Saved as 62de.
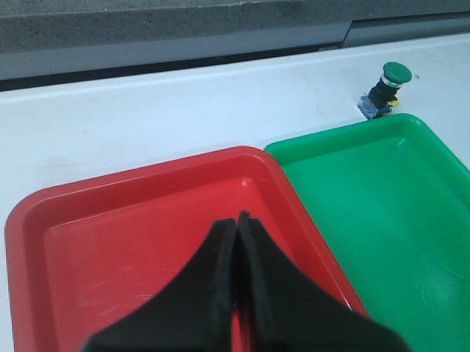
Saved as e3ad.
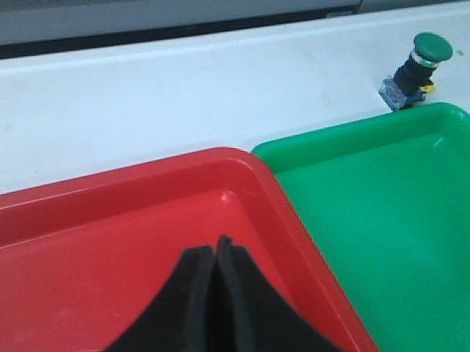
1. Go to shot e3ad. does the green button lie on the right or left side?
right
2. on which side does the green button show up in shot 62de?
right
